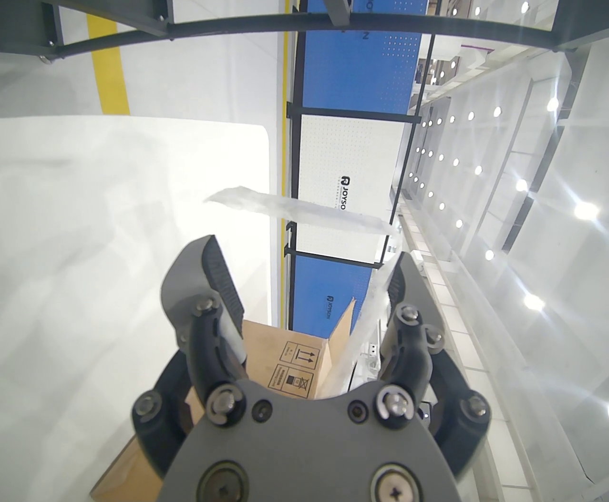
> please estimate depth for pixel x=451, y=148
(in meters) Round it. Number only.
5.5
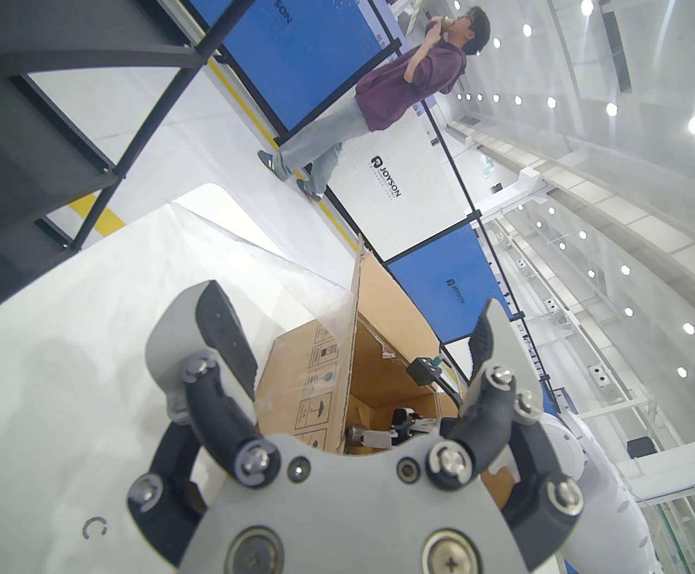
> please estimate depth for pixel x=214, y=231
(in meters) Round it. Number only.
0.4
